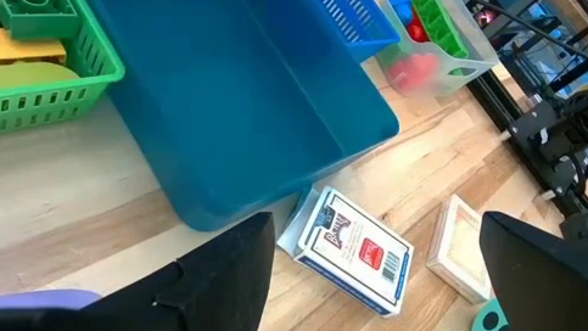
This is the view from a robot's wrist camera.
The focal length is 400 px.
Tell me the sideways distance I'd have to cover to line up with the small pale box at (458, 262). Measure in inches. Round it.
right by 4 inches

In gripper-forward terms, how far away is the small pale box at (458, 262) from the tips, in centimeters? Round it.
22 centimeters

